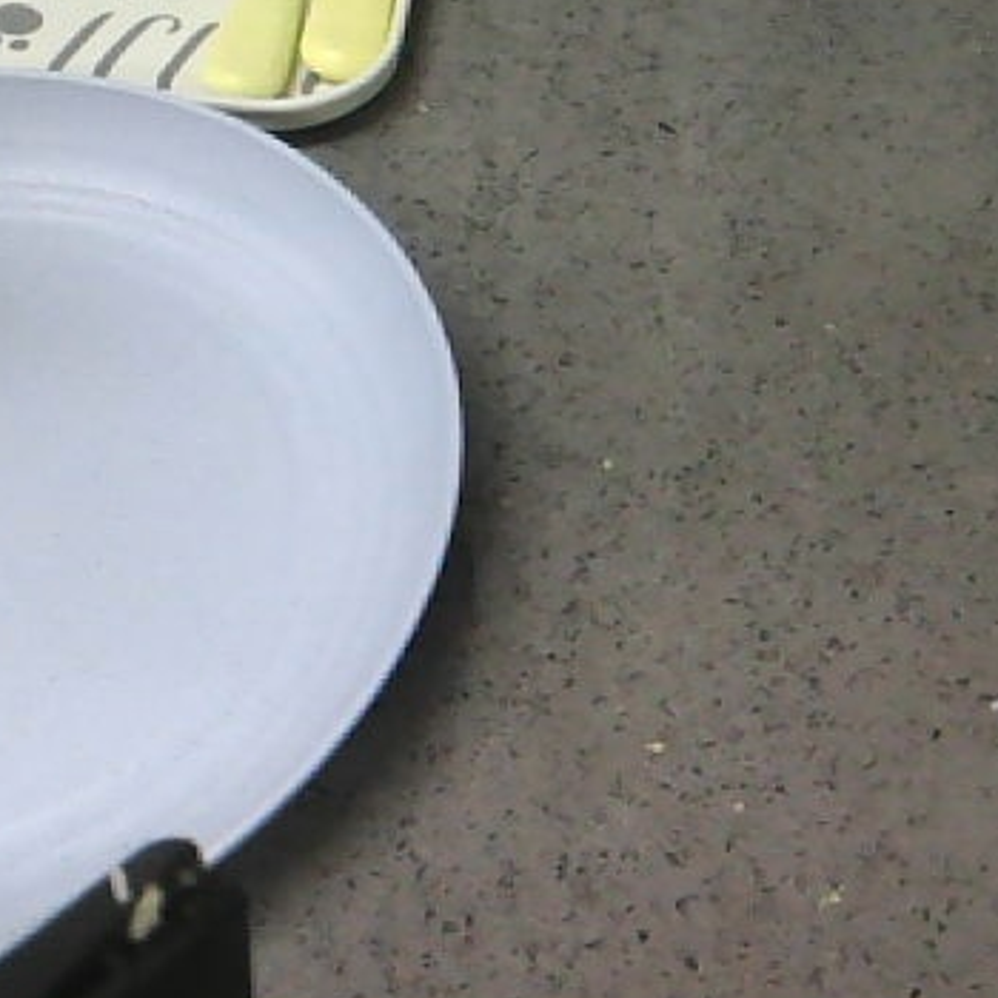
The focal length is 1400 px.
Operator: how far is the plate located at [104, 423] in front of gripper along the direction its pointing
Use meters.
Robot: 0.211 m
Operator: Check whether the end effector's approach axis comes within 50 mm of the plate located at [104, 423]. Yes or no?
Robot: No
